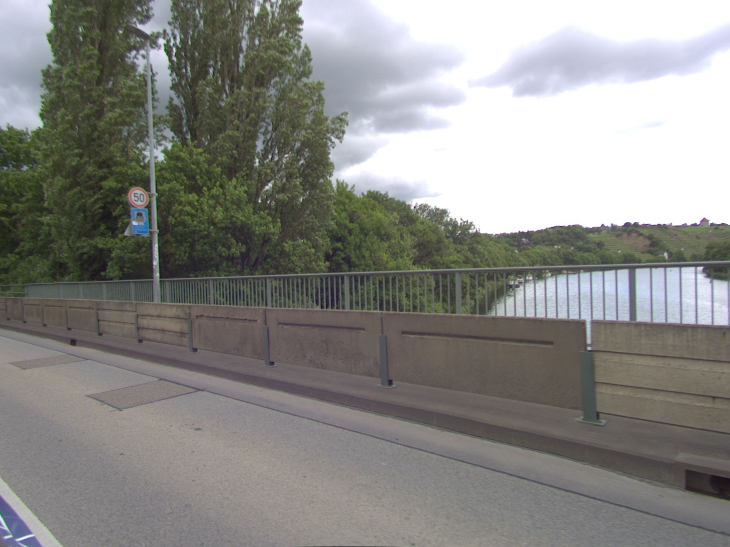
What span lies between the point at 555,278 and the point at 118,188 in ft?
84.6

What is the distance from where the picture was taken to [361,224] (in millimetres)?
52171

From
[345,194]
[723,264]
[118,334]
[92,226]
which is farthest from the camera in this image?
[345,194]

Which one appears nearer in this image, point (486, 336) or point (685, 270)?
point (486, 336)

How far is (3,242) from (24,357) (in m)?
36.0

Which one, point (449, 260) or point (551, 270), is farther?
point (449, 260)

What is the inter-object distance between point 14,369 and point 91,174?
68.5 ft

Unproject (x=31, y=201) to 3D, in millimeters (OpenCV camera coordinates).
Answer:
(-23335, -4884, 31035)

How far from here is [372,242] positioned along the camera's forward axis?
50905mm

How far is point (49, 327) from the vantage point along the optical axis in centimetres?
1268

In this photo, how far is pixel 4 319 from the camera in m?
16.0

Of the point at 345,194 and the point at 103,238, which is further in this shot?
the point at 345,194

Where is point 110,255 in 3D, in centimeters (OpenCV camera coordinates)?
(-1482, -100, 2593)

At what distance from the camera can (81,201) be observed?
25734 millimetres

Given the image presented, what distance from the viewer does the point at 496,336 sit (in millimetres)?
4242

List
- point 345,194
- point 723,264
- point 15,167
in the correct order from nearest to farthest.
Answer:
point 723,264
point 15,167
point 345,194

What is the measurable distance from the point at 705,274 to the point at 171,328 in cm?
808

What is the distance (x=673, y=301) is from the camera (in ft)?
18.6

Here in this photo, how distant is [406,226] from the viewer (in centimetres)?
7003

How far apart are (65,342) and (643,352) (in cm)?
1184

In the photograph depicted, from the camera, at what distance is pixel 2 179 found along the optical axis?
114ft

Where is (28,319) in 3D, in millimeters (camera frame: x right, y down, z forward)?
(-10668, 1429, 14044)

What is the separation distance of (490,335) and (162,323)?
6.40 m
